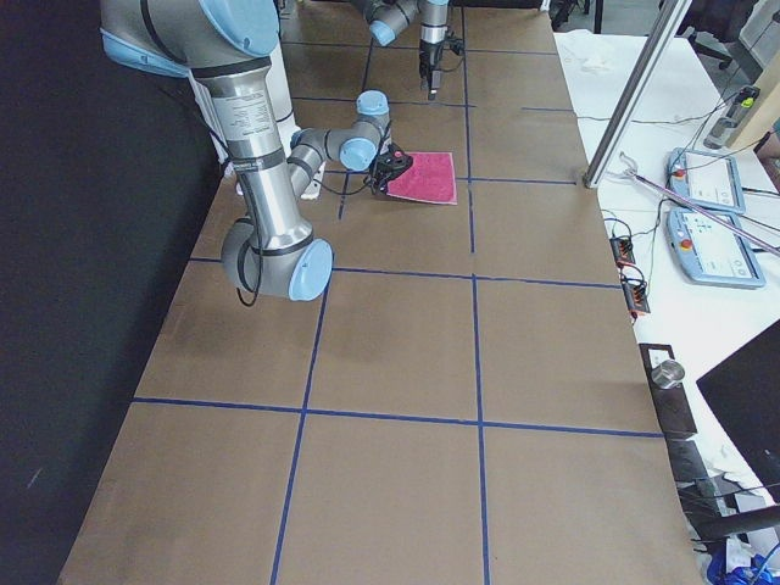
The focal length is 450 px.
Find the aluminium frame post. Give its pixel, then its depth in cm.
(672, 20), 101.5 cm
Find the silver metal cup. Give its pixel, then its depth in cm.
(669, 373), 108.6 cm
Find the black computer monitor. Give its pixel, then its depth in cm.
(745, 388), 87.7 cm
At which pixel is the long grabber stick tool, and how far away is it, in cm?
(634, 171), 162.6 cm
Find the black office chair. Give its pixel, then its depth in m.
(714, 26), 3.022 m
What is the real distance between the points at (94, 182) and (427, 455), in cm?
92.1
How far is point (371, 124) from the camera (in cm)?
106.7
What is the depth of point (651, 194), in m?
1.567
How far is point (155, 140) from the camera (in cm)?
120.1
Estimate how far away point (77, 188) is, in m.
0.910
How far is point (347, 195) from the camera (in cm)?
141.4
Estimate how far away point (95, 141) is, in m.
0.946
